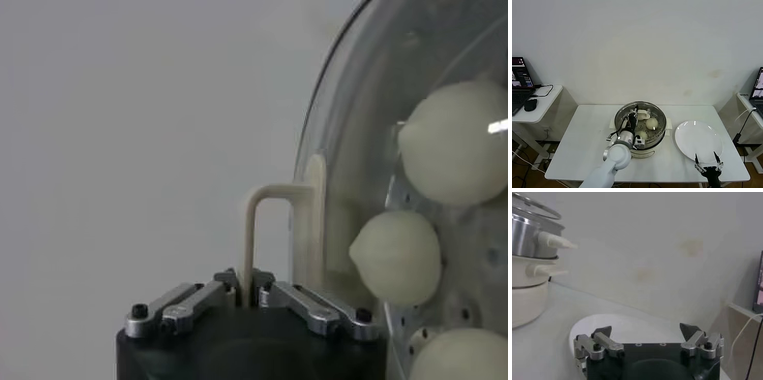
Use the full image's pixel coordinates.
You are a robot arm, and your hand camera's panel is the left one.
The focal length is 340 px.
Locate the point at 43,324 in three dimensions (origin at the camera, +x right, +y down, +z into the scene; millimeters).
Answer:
(-308, 197, 472)

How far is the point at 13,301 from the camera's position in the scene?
0.471 m

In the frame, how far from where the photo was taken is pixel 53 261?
48.5 cm

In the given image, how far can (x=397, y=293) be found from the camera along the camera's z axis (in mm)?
263

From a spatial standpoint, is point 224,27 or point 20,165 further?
point 224,27

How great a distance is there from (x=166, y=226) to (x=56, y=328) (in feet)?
0.716

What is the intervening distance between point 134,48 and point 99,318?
1.378 ft

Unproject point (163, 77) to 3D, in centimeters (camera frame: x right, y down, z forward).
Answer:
(-14.3, -17.9, 53.0)

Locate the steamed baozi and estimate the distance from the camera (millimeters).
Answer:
[461,142], 215 millimeters

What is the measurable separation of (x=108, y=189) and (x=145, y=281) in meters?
0.151

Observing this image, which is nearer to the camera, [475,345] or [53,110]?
[475,345]

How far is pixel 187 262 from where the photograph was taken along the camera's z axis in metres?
0.506

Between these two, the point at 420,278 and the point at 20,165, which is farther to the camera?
the point at 20,165

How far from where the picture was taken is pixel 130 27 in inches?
20.97

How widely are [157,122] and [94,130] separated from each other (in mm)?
99

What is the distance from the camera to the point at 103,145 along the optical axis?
51.2 centimetres

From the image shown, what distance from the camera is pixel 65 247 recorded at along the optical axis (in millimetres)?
489

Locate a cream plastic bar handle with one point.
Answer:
(249, 230)

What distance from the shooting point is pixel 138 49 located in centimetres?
53.0
